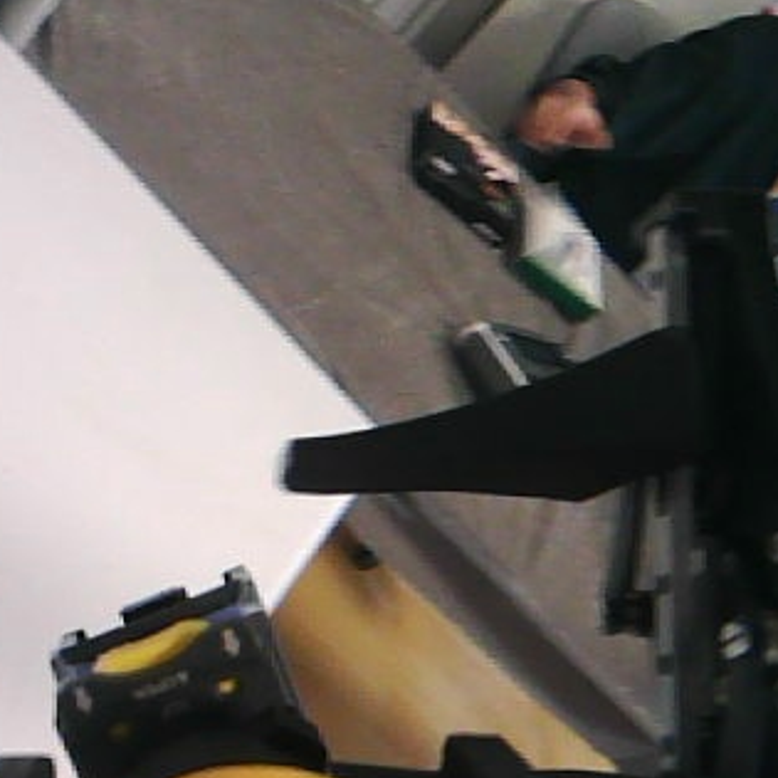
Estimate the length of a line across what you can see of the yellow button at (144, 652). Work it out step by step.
True size ≈ 1.3 cm
Edges: (99, 671), (207, 628)
Size in the image = √((207 - 99)² + (671 - 628)²) = 116 px
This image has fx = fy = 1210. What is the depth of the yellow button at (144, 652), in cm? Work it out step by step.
Distance = focal length × true size / size in the image = 1210 × 1.3 / 116 = 13.6 cm
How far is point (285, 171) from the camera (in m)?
1.20
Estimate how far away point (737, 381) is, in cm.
21.7
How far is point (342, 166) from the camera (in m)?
1.29
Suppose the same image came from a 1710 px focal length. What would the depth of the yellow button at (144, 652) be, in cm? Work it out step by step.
Distance = focal length × true size / size in the image = 1710 × 1.3 / 116 = 19.2 cm
